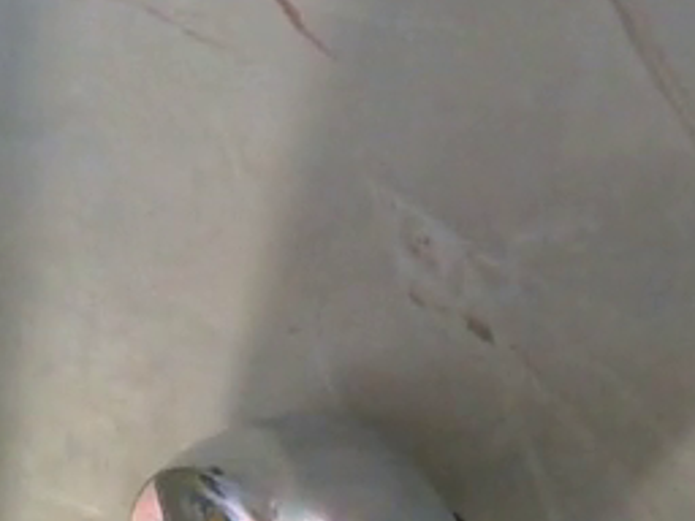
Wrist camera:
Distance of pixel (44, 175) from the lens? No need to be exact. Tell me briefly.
Along the camera's viewing axis, pixel (44, 175) is 0.08 m out.
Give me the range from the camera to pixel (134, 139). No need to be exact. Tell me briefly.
The camera is separated from pixel (134, 139) by 0.08 m.
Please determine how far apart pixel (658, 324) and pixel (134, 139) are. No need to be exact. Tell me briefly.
The real-world distance between pixel (658, 324) and pixel (134, 139) is approximately 0.04 m.
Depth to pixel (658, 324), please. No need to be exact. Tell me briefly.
Pixel (658, 324) has a depth from the camera of 0.08 m.
